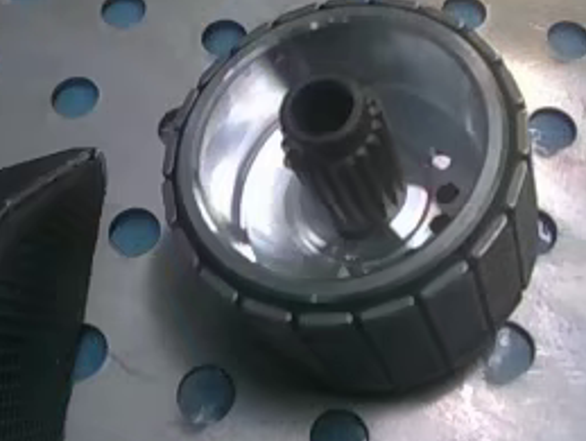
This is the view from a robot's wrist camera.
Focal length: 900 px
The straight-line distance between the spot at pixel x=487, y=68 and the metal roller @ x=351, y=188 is 1.9 cm.
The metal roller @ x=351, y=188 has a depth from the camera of 8.2 cm.
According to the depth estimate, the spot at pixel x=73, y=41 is 12.0 cm from the camera.
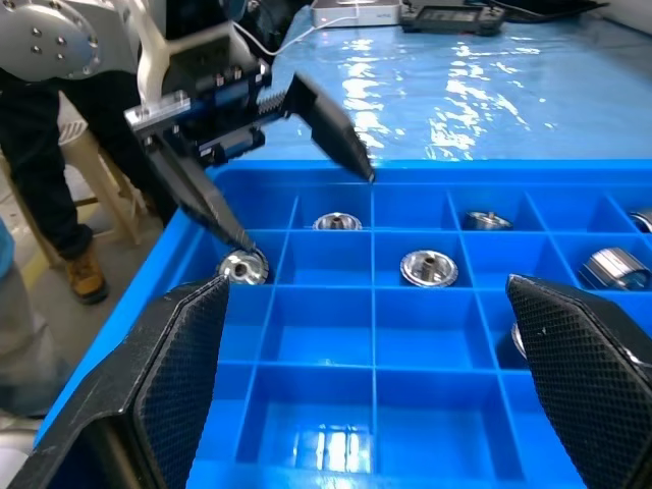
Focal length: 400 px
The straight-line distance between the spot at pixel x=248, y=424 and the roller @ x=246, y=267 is 9.3 cm.
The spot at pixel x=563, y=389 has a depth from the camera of 7.9 cm.
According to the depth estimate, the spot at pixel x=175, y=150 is 18.7 cm from the camera.
